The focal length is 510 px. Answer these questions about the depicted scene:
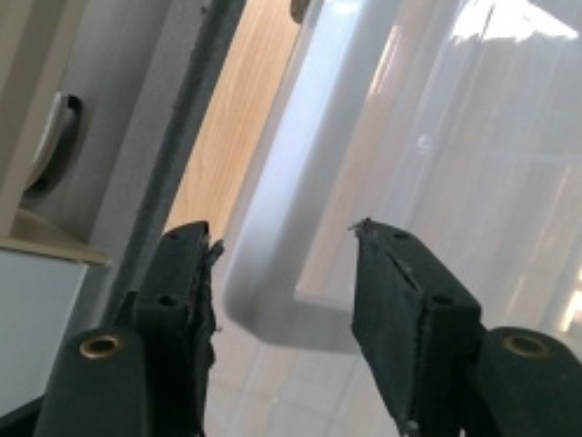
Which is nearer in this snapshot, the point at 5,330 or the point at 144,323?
the point at 144,323

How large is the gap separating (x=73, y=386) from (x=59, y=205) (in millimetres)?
1886

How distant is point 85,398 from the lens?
5.8 centimetres

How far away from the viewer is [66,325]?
146.1 cm

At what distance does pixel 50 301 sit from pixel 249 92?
1187 mm

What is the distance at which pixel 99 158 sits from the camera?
166.6cm

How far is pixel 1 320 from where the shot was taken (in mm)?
1305

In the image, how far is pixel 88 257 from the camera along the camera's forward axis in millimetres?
1465

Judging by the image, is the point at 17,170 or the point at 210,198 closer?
the point at 210,198

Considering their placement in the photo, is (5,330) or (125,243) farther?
(125,243)

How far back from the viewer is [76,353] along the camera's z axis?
0.066 m

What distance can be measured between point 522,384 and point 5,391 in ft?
5.327

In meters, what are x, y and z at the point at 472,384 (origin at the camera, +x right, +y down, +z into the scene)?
(0.025, 0.023, 0.072)

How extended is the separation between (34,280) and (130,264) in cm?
27.1

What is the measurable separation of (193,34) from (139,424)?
1.587 meters

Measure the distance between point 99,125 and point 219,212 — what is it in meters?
1.403

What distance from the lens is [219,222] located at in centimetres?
47.0

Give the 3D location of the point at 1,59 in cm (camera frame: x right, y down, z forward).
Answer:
(-71.3, -39.1, 118.7)

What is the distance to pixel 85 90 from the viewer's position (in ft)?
5.922

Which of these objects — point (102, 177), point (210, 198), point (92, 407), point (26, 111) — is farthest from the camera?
point (102, 177)

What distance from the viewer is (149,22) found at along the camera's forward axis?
165.8 cm

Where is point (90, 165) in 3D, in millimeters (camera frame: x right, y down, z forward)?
(-690, -181, 1689)

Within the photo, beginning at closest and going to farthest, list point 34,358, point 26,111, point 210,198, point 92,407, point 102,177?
point 92,407 < point 210,198 < point 26,111 < point 34,358 < point 102,177
